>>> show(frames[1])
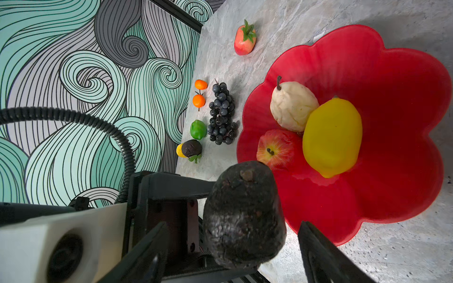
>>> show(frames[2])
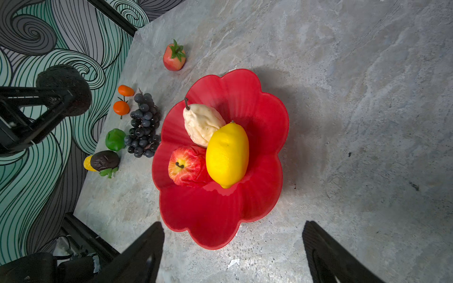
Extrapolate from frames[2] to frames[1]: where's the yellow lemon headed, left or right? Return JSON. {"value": "right"}
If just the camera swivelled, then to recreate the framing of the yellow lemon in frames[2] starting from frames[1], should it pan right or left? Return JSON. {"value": "right"}
